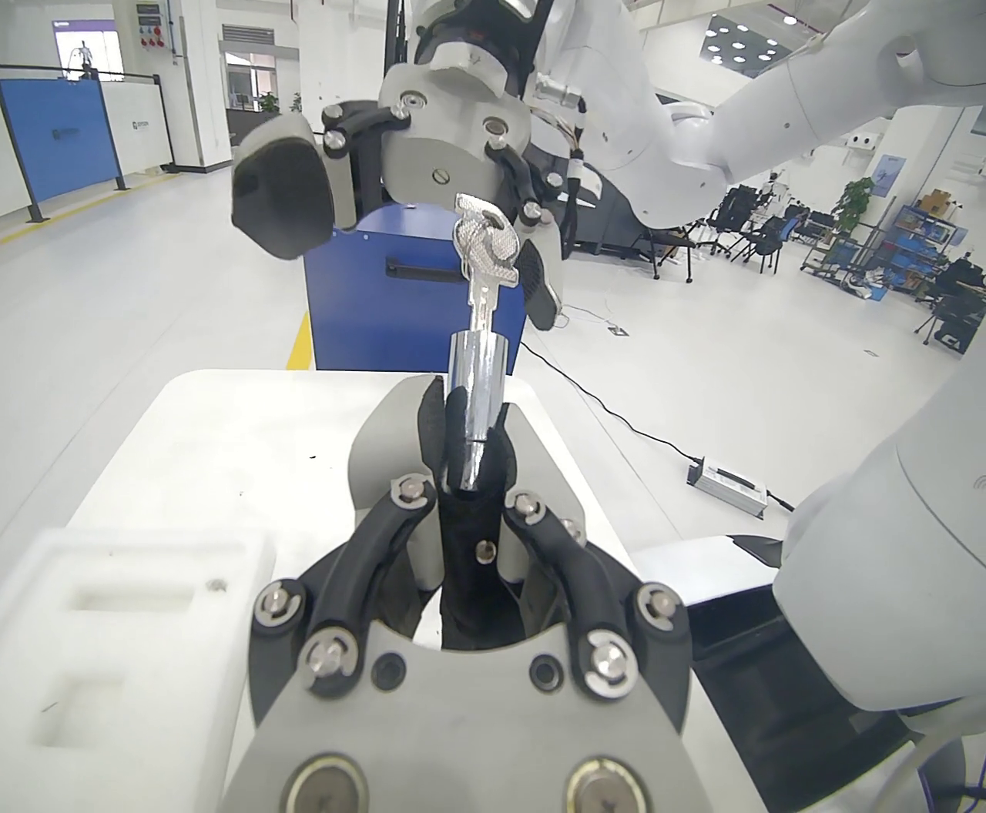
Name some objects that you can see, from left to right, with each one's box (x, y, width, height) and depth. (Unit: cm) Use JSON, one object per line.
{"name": "blue partition panel", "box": [304, 205, 221, 168], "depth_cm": 65.0}
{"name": "office chair", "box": [630, 226, 69, 57], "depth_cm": 409.6}
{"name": "office chair", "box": [729, 216, 69, 58], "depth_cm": 477.6}
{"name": "green potted plant", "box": [832, 177, 42, 57], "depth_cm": 465.6}

